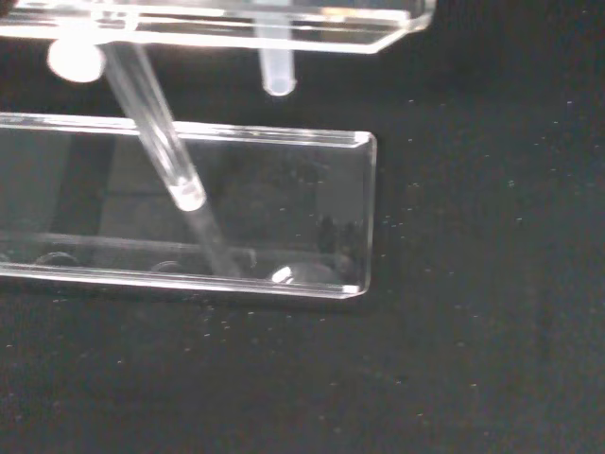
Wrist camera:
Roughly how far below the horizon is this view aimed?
67 degrees

